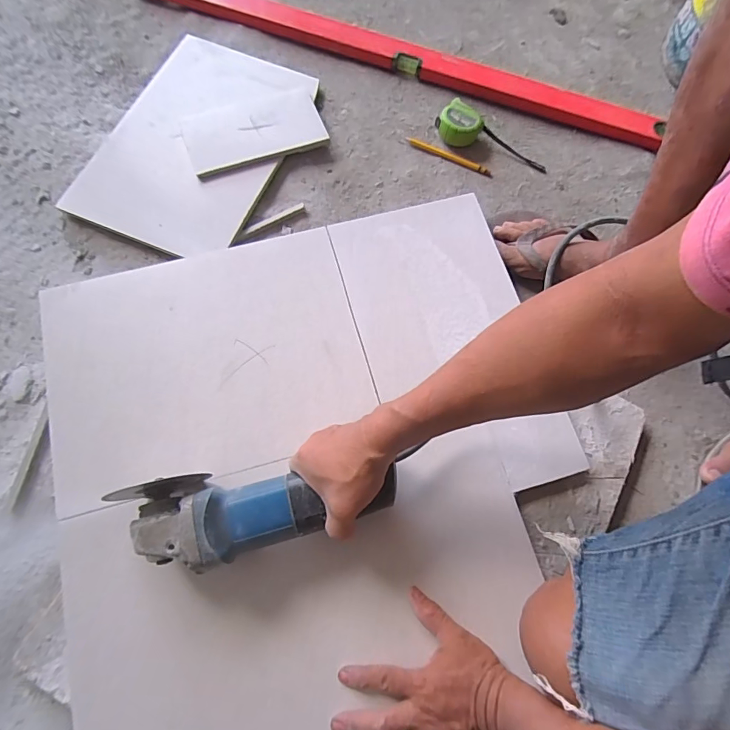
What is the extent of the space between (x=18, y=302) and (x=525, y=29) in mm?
918

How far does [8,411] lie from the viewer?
514 millimetres

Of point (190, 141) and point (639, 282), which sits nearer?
point (639, 282)

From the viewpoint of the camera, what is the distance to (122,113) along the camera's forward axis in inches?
25.37

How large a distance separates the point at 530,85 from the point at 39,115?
2.509 ft

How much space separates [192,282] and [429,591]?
0.462 metres

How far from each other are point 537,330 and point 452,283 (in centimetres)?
26.6

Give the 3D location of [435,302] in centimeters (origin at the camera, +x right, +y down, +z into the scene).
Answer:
(9.1, -8.2, 54.9)

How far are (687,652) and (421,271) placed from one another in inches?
17.63

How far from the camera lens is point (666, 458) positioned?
0.544 m

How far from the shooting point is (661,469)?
54.0 centimetres

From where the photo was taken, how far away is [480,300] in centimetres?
54.9

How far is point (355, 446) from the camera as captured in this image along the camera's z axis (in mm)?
383

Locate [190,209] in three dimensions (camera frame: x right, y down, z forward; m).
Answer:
(-0.246, -0.219, 0.594)

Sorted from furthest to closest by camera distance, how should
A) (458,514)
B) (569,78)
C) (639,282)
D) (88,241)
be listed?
(569,78)
(88,241)
(458,514)
(639,282)

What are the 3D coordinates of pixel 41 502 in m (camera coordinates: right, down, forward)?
(-0.374, 0.159, 0.489)

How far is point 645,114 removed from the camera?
682 mm

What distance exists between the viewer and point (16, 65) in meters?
0.660

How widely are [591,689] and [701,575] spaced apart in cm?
12.1

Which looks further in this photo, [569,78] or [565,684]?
[569,78]

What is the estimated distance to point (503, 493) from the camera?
48.1 centimetres

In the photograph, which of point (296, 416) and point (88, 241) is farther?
point (88, 241)

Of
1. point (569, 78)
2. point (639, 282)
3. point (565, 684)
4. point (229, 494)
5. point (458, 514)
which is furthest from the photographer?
point (569, 78)
